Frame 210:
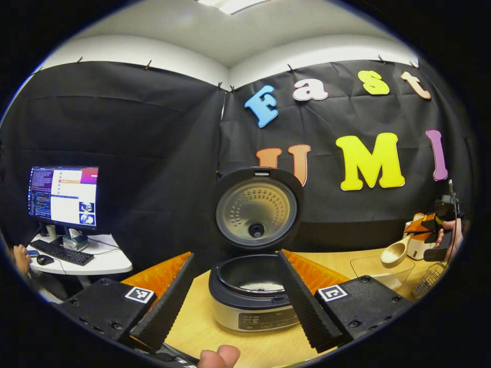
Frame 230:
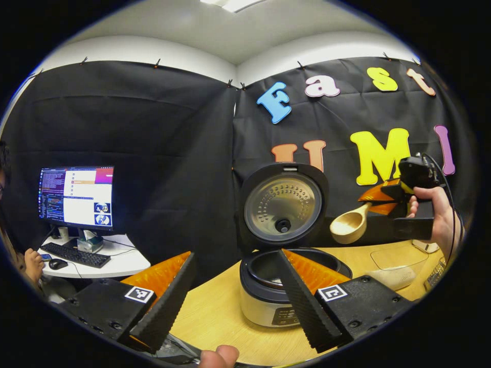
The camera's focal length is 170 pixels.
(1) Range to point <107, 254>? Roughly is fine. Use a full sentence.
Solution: The z-distance from the camera to point <107, 254> is 41 cm.
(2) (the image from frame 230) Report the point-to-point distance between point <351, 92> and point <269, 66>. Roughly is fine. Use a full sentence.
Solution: A string stretched from point <351, 92> to point <269, 66> would measure 112 cm.
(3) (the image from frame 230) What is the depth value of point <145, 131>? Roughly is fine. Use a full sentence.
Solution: Seen from the camera, point <145, 131> lies at a depth of 70 cm.
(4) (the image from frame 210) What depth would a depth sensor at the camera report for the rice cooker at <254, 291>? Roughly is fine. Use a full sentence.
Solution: The rice cooker at <254, 291> sits 20 cm from the camera.
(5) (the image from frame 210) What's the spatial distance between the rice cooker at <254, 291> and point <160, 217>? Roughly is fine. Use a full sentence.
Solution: Going straight from the rice cooker at <254, 291> to point <160, 217> covers 76 cm.
